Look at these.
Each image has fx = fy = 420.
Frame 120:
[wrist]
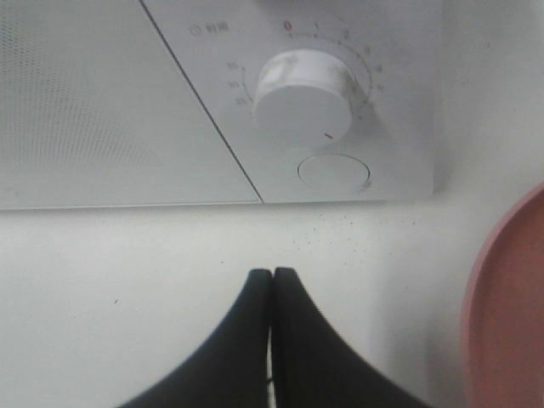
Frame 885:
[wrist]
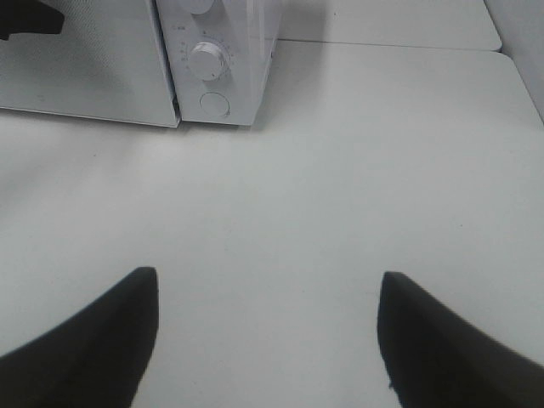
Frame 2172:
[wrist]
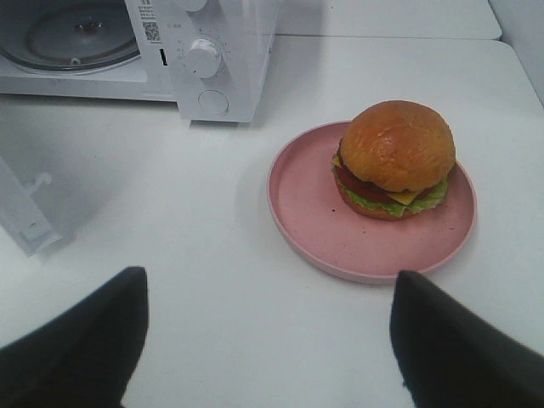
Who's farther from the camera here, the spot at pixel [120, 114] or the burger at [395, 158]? The spot at pixel [120, 114].
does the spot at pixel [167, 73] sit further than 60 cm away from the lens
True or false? False.
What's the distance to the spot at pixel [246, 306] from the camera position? Approximately 38.3 cm.
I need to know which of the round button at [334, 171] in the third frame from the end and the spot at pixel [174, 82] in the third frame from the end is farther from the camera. The round button at [334, 171] in the third frame from the end.
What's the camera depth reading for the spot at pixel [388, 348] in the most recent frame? Approximately 35.4 cm.
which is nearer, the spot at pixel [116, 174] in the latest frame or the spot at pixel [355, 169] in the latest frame The spot at pixel [355, 169] in the latest frame.
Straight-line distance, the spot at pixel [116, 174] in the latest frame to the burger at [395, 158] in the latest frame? Approximately 31.3 cm.
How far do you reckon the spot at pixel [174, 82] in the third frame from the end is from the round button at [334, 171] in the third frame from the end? Approximately 8.0 cm.
